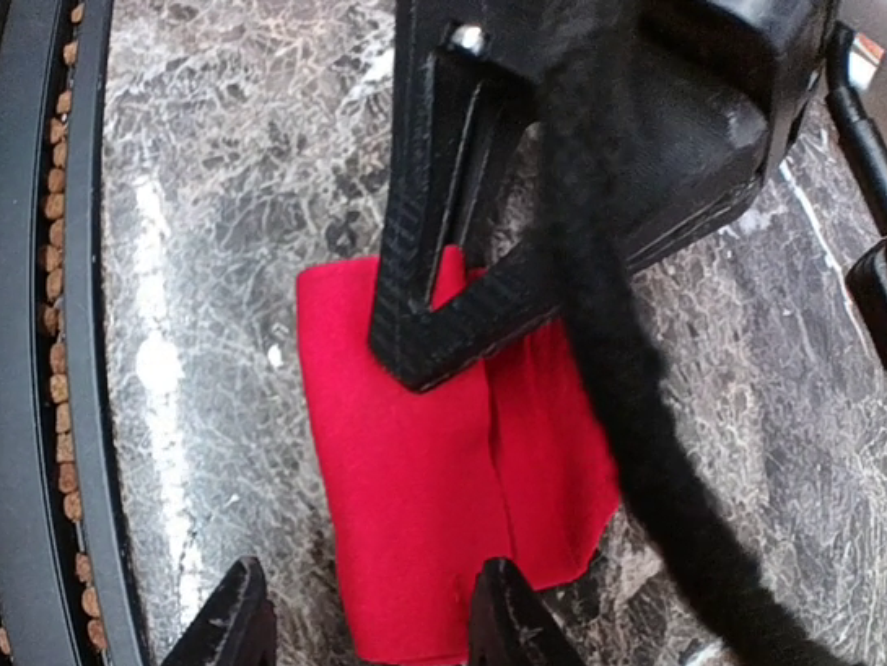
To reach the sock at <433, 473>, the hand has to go right.
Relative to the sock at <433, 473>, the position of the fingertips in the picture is lower.
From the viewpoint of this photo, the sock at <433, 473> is 10.8 centimetres away.
